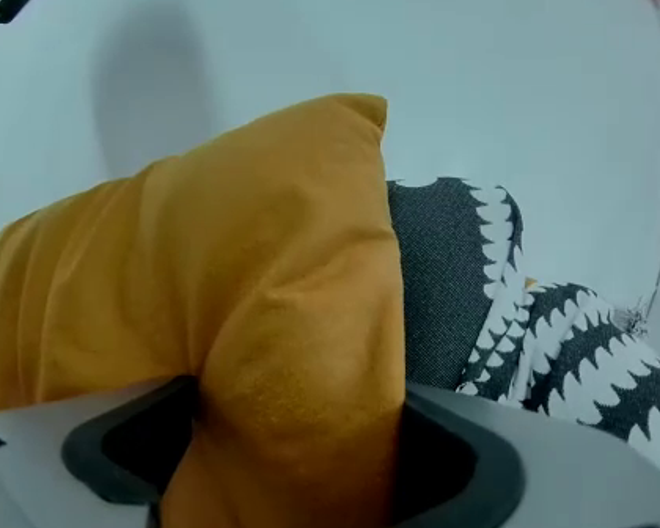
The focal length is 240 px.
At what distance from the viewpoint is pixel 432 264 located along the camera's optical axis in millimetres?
215

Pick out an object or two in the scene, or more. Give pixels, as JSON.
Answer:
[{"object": "cushion", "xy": [264, 343]}]

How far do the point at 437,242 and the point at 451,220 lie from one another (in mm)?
26

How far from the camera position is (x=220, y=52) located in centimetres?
21.6

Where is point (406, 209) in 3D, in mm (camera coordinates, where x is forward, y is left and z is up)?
(224, -72, 51)

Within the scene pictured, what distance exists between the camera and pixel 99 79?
0.201 meters

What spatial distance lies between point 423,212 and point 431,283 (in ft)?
0.214

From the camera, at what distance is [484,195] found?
0.723ft

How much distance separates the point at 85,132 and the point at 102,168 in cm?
7.6

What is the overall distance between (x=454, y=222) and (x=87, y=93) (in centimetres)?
53.6

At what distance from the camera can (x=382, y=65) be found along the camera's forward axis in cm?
24.4

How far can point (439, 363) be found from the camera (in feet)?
0.673

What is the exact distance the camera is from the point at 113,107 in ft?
0.721

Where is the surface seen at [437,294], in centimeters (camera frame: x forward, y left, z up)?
(21.2, -9.8, -2.7)

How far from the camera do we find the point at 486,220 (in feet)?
0.713
